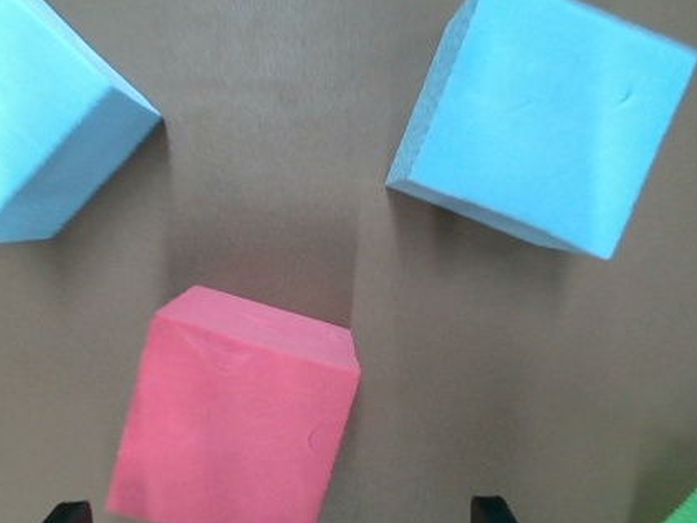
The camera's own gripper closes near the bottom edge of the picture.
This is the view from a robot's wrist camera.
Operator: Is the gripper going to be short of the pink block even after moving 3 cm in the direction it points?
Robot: No.
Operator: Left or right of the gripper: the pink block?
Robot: Left.
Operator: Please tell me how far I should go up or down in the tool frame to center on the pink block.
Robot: 1.2 cm up.
